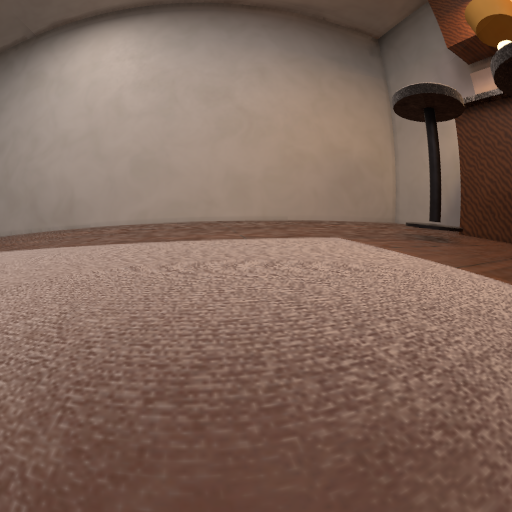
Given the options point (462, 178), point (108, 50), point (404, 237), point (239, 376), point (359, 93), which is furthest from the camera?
point (359, 93)

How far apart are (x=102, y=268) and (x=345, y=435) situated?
411 millimetres

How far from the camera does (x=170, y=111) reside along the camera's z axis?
1.961m

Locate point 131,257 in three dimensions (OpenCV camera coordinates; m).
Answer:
(-0.253, 0.003, 0.453)

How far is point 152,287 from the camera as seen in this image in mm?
270

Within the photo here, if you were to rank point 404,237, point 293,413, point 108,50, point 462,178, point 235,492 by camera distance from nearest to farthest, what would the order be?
point 235,492 < point 293,413 < point 404,237 < point 462,178 < point 108,50

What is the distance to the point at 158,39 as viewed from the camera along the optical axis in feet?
5.703

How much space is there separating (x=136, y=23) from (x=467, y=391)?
11.254 feet

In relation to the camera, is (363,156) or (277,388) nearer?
(277,388)

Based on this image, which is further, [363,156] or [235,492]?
[363,156]

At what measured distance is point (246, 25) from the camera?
1.882 meters

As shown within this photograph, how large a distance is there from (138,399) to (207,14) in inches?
130.01

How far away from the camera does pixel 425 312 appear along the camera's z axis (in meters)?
0.186

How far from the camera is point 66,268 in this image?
1.147ft

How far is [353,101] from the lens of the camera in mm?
2292

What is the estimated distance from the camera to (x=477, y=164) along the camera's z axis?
3.515 ft

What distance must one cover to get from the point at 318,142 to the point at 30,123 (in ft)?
10.665

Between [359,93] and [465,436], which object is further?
[359,93]

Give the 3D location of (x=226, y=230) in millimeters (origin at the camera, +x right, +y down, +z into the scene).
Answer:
(-143, -123, 1173)

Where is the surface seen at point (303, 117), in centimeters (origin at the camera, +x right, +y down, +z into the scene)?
(49.3, -143.7, 222.6)

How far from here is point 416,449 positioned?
0.060 m

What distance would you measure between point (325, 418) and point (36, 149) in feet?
10.218

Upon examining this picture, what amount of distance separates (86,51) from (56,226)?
202.3cm
